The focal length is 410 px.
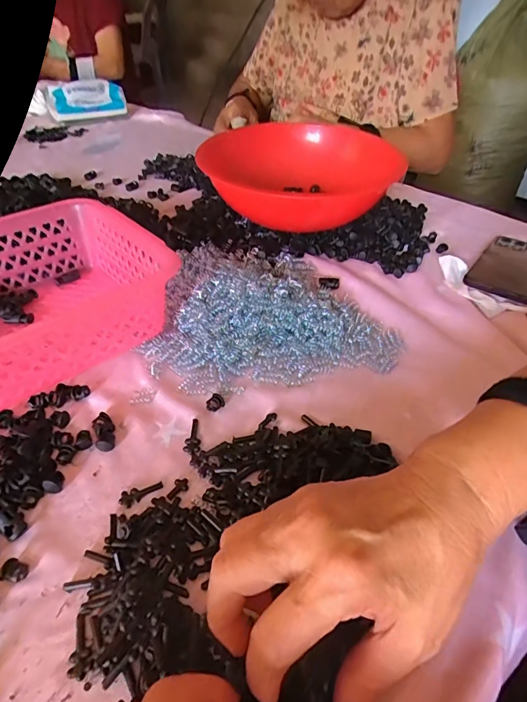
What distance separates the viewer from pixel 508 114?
57.72 inches

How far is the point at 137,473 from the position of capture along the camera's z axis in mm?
296

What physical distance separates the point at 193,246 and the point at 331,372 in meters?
0.23

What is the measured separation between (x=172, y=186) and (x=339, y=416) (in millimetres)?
501

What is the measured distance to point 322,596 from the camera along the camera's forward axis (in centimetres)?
17.1

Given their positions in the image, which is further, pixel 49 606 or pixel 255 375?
pixel 255 375

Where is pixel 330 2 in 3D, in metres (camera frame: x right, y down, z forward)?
(0.112, -0.581, 0.688)

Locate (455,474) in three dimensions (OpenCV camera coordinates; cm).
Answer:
(9.7, 6.2, 20.9)

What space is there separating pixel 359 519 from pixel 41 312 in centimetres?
37.9

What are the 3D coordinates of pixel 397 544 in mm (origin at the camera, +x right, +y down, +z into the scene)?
(59, 86, 184)

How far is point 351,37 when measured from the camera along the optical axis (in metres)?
0.75

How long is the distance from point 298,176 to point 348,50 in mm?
362

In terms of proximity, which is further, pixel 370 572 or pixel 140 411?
pixel 140 411

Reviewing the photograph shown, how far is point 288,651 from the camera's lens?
0.549 ft

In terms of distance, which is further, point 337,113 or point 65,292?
point 337,113

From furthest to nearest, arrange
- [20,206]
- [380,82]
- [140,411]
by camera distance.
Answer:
[380,82], [20,206], [140,411]

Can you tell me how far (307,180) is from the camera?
1.922ft

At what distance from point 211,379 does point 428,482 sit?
0.653ft

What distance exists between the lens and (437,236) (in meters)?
0.55

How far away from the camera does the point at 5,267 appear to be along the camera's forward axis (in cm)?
42.9

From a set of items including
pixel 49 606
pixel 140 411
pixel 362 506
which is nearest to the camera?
pixel 362 506

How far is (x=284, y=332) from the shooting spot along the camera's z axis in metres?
0.39

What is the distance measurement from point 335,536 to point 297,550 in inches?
0.73
